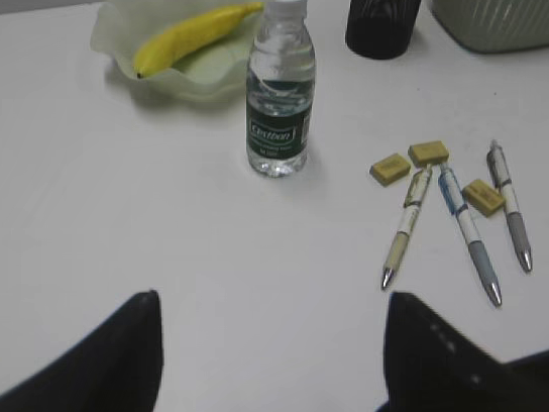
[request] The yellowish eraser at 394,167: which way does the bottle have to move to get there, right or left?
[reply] right
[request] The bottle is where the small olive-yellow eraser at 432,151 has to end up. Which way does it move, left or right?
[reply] left
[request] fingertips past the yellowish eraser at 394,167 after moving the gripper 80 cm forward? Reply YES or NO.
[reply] YES.
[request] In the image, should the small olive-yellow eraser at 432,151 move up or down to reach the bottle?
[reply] up
